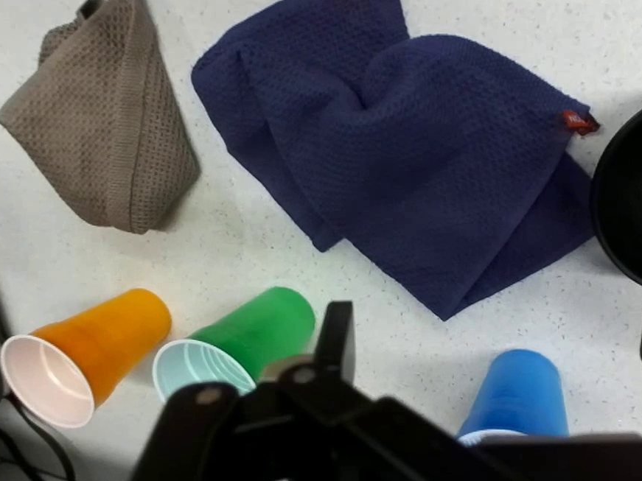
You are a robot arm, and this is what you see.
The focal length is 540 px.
Q: Suppose this photo were printed on window glass so it reads correctly from indoors. Seen from indoors, is the green cup at 263,332 to the left or right of the blue plastic cup at 519,407?
A: left
Q: In a mirrored copy of this image, which would be further left, the green cup at 263,332 or the orange cup at 116,339?
A: the green cup
Q: Which side edge of the image does the blue plastic cup at 519,407 manage to be nearer to than the orange cup at 116,339, left or right?
A: right
